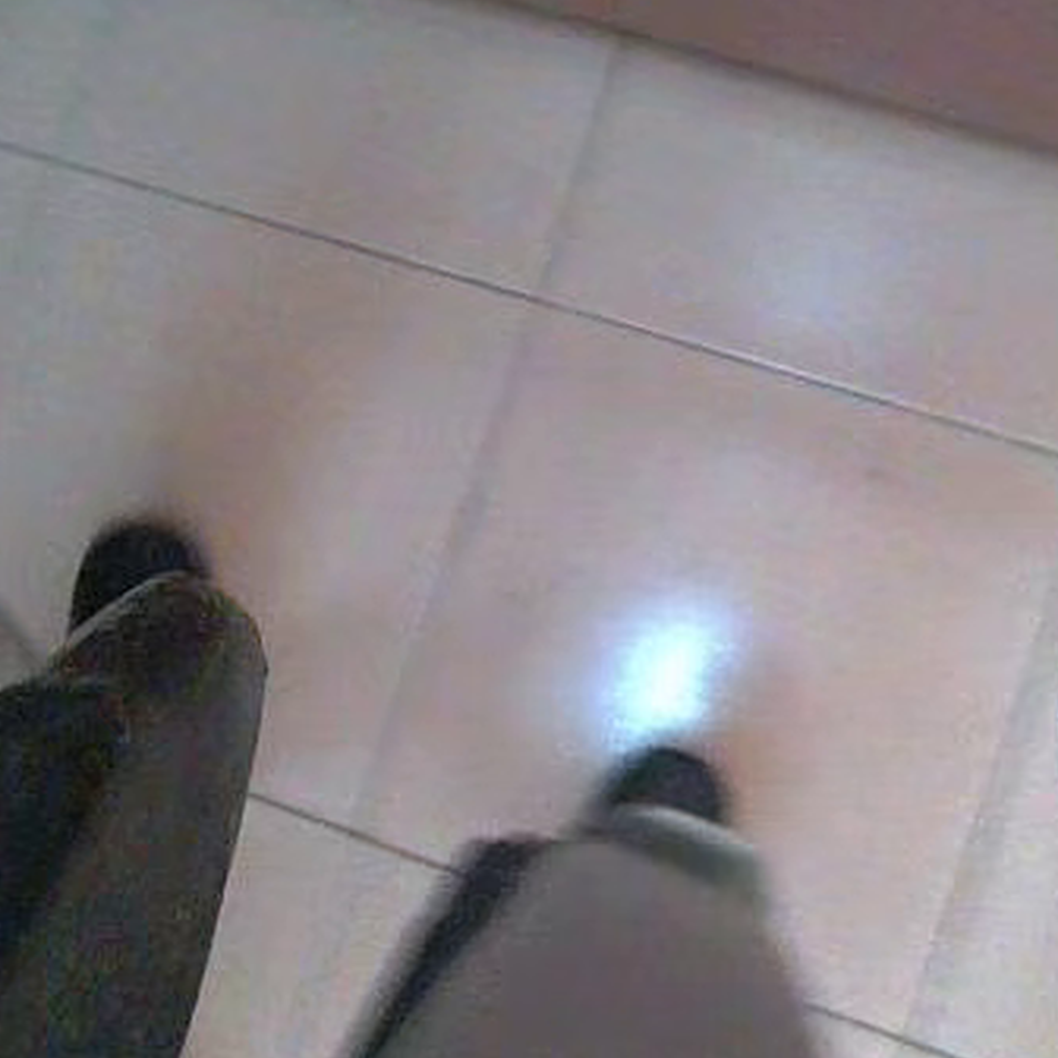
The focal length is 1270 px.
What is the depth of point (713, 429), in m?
0.66
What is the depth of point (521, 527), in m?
0.67
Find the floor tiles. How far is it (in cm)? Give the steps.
Pixel: (804, 250)
Opposite edges: (823, 379), (894, 127)
Size in the image = sqrt((894 - 823)**2 + (379 - 127)**2) = 262 px
True size ~ 13.0 cm
Depth = focal length * true size / size in the image = 1270 * 13.0 / 262 = 63.0 cm
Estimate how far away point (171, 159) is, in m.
0.70
